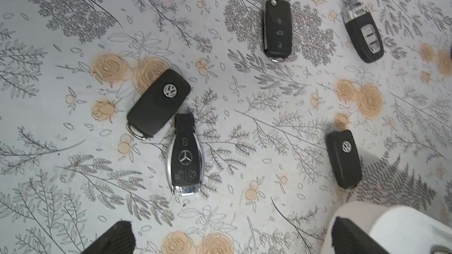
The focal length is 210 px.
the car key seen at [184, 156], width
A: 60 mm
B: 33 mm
B
